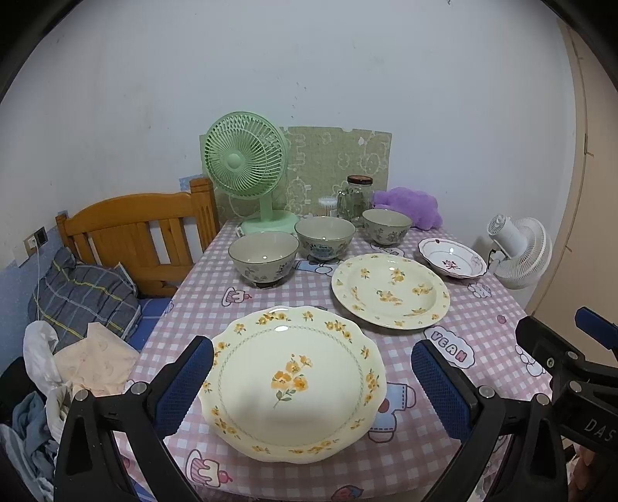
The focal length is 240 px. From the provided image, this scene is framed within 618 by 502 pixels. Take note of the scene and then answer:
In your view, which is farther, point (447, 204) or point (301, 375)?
point (447, 204)

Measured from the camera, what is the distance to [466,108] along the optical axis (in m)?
0.53

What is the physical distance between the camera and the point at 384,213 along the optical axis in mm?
595

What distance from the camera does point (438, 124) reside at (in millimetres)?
581

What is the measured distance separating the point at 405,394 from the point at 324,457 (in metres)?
0.13

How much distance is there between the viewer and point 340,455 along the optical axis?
0.612 ft

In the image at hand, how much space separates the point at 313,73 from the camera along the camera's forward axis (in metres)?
0.51

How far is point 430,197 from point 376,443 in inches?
27.05

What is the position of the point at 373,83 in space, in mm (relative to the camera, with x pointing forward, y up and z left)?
(521, 548, -183)

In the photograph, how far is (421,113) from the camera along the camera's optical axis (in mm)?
564

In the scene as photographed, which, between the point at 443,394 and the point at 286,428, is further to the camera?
the point at 286,428

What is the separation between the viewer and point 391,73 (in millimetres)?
497

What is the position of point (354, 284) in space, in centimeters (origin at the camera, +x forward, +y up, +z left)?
(40.7, -2.5, -7.4)

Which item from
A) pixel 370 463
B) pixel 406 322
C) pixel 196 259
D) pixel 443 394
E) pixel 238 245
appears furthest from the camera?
pixel 196 259

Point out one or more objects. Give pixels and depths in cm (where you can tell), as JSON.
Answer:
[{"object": "scalloped cream plate", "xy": [297, 382], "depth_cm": 25.8}, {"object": "green fan", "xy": [245, 162], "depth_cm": 45.8}, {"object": "round flowered plate", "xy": [390, 290], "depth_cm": 41.3}, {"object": "small white plate", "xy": [452, 263], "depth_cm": 49.4}, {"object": "purple plush", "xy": [410, 207], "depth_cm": 64.1}, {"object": "glass jar", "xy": [355, 197]}]

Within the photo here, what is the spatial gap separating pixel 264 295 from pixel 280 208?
414 mm

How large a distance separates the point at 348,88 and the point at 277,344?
68.4 centimetres

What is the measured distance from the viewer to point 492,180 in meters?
0.67
